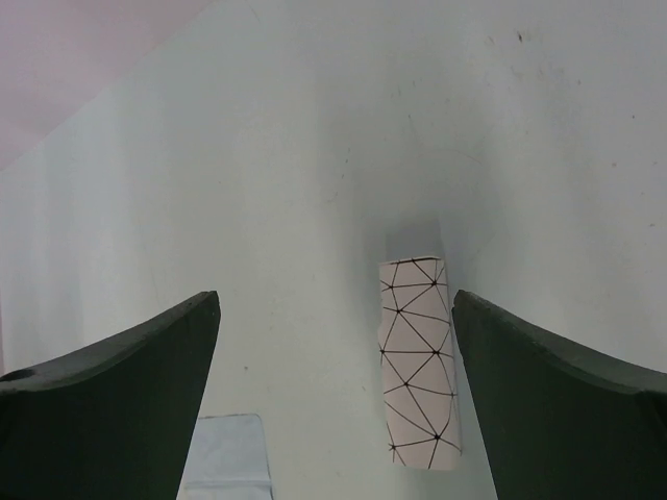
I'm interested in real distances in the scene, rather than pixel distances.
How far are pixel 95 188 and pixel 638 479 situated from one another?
0.70 meters

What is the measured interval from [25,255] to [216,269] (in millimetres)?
475

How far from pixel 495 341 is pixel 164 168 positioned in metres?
0.53

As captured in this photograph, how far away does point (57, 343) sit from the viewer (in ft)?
2.13

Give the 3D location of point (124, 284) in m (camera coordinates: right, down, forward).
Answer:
(-0.300, 0.045, 0.568)

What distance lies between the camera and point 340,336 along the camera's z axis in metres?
0.39

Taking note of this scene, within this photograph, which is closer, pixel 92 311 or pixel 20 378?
pixel 20 378

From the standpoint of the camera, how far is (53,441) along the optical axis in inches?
2.53

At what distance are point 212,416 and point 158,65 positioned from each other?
46.6 centimetres

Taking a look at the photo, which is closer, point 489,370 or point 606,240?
point 489,370

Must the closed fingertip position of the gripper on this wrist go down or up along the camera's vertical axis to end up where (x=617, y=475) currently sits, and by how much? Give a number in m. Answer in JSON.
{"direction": "down", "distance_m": 0.019}

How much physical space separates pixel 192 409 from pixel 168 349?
0.092ft

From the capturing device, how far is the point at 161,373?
10.1 cm

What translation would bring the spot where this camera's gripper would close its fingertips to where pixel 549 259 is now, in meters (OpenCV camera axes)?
(0.161, -0.012, 0.157)

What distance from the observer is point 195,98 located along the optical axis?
1.685 ft

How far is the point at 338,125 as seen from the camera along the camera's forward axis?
1.336 feet

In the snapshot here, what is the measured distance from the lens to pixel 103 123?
0.61m

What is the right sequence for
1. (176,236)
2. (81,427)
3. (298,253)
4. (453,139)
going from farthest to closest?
(176,236)
(298,253)
(453,139)
(81,427)

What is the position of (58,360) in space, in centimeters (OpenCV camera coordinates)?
(-5.8, 2.2, 8.4)

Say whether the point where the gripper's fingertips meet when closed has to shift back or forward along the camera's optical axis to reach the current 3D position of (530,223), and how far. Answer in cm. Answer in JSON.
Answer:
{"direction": "forward", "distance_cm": 16.5}

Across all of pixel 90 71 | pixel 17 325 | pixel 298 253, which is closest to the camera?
pixel 298 253

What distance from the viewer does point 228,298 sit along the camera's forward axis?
46.8cm

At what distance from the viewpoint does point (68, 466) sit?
69 mm

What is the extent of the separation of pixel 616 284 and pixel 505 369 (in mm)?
238

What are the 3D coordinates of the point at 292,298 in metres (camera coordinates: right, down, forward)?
(-0.048, 0.047, 0.424)

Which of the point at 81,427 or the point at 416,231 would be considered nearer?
the point at 81,427

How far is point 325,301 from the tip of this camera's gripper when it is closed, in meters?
0.26
